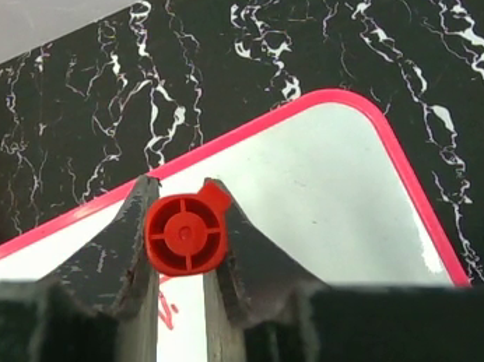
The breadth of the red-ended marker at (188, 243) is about 1.4cm.
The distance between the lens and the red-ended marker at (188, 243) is 9.8cm.
